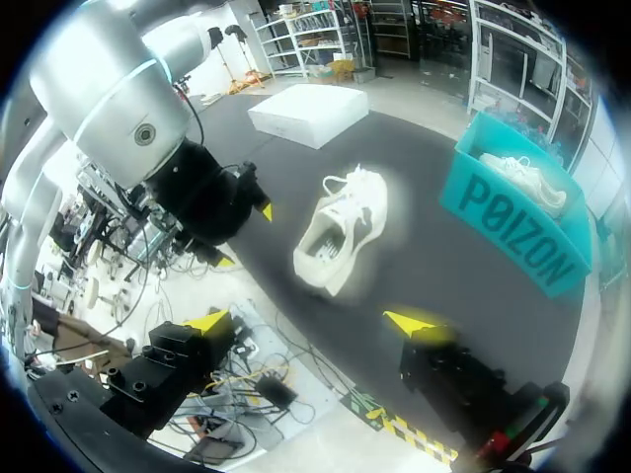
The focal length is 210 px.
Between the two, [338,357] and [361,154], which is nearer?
[338,357]

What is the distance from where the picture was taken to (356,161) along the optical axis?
54.5cm

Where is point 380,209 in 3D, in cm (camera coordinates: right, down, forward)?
(13.0, -5.3, 40.0)

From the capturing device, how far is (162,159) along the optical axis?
0.124 meters

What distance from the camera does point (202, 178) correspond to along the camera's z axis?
0.566ft

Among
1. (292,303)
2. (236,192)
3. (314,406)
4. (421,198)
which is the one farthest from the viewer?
(314,406)

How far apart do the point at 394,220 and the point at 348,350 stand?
0.277 m

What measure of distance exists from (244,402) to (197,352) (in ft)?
3.577

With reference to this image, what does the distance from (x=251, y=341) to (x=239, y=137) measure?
0.989m

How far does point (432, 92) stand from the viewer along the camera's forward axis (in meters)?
2.225

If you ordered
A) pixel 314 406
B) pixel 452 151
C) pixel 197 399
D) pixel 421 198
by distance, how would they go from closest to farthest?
1. pixel 421 198
2. pixel 452 151
3. pixel 197 399
4. pixel 314 406

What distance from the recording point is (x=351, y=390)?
0.832 metres

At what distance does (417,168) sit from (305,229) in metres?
0.339

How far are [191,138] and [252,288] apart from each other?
3.365ft

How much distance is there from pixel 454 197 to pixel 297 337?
96.2cm

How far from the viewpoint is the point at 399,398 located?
250mm

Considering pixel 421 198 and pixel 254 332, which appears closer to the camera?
pixel 421 198

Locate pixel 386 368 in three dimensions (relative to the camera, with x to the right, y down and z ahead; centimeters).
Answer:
(12.1, 22.1, 28.5)

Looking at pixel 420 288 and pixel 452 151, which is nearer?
pixel 420 288

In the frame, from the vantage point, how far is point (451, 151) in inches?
19.67

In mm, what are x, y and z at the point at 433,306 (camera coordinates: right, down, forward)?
(213, 125, 318)

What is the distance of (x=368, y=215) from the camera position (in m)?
0.380

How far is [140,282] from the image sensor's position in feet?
5.004
